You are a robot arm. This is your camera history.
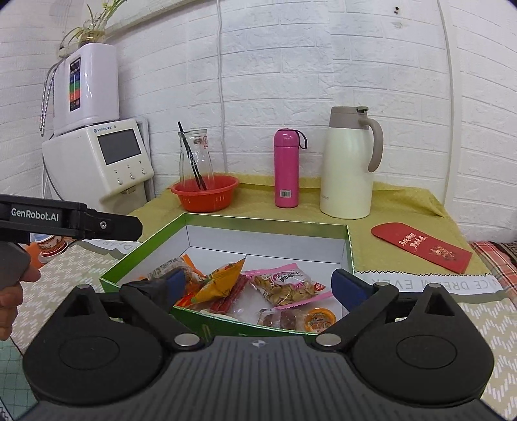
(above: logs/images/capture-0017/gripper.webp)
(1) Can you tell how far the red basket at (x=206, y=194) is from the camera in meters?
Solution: 0.563
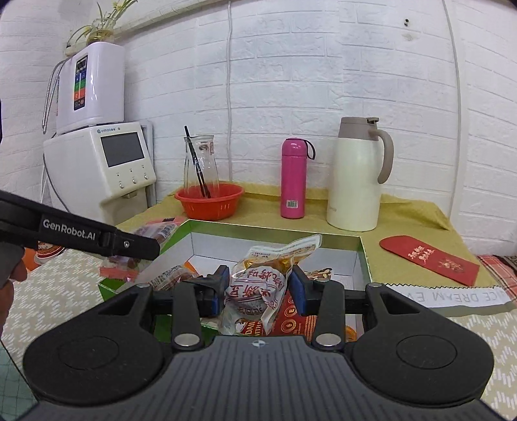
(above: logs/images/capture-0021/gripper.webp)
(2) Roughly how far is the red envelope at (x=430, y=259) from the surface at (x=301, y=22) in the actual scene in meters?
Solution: 0.667
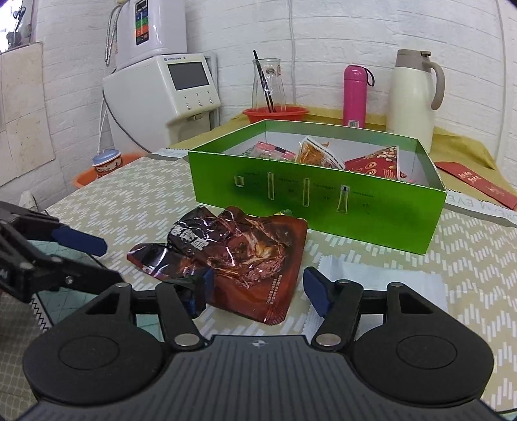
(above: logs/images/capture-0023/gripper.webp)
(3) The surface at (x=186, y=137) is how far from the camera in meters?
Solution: 0.785
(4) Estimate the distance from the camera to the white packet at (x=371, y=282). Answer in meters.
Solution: 0.145
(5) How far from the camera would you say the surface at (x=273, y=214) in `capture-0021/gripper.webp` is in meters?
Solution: 0.642
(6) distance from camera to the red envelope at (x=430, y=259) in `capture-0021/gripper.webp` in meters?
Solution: 0.369
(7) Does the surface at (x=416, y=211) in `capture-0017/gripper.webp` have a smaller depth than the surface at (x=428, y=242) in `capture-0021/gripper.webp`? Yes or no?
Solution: no
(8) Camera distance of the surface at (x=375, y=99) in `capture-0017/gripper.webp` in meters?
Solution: 0.533
